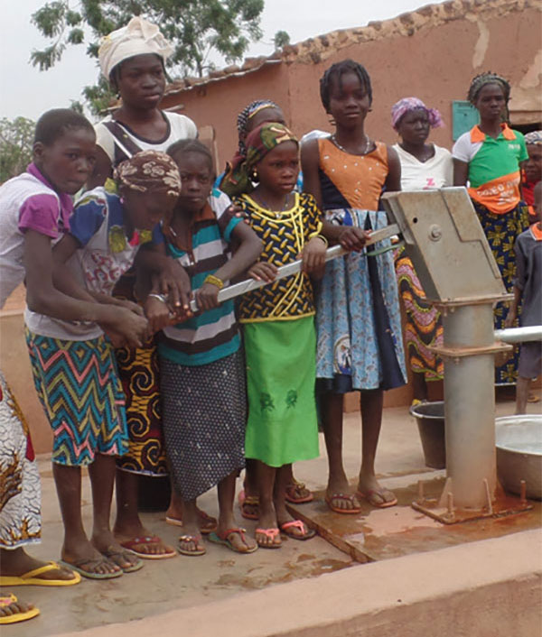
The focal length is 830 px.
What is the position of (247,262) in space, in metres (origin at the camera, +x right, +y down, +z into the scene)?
(-0.08, -0.19, 2.83)

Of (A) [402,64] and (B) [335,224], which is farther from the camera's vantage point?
(A) [402,64]

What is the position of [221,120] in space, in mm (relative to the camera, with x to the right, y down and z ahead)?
(-548, -2209, 9234)

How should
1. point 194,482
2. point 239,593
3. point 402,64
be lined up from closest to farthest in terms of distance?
point 239,593
point 194,482
point 402,64

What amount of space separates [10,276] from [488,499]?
1883 mm

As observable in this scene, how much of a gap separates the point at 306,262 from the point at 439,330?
1.98 metres

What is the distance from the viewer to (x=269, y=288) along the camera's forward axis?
9.77 feet

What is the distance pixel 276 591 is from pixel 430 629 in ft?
1.46

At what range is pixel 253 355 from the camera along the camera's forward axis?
118 inches

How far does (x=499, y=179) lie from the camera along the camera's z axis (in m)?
4.92

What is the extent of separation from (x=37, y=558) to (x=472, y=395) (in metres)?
1.64

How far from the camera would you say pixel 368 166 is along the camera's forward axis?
10.5 feet

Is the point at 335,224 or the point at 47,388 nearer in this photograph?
the point at 47,388

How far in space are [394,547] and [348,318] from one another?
0.87m

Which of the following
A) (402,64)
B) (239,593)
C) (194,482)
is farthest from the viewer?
(402,64)

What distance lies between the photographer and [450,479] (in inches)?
123

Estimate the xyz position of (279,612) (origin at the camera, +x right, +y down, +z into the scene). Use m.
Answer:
(0.02, 0.78, 2.21)

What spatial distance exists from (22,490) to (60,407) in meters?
0.28

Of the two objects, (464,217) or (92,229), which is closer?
(92,229)

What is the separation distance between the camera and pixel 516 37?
28.3 ft

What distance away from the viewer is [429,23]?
27.6ft

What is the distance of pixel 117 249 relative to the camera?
266 cm

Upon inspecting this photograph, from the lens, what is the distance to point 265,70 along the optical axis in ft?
27.1
